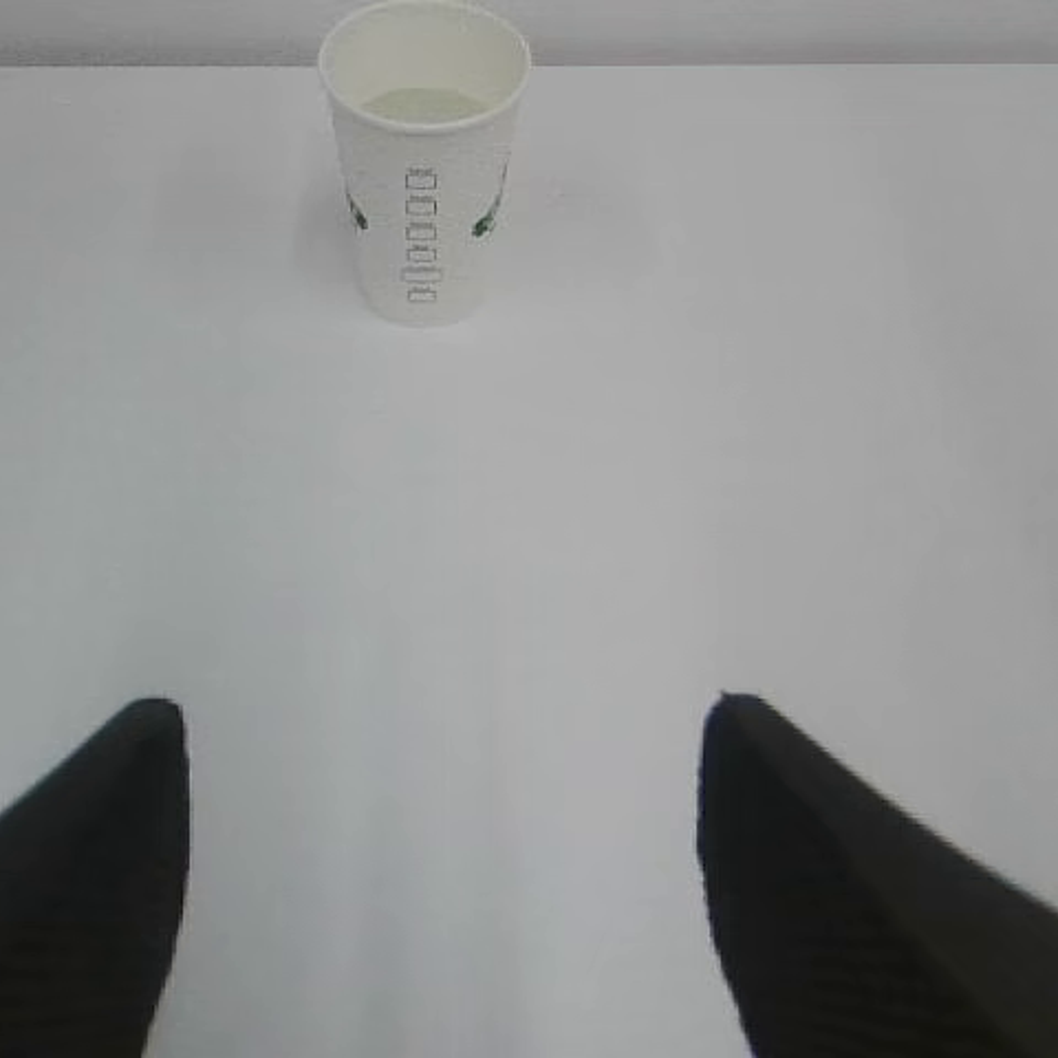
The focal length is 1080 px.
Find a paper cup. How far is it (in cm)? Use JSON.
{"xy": [426, 76], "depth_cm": 46.7}
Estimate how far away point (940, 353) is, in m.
0.492
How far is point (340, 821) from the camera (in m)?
0.358
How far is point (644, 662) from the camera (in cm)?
39.5
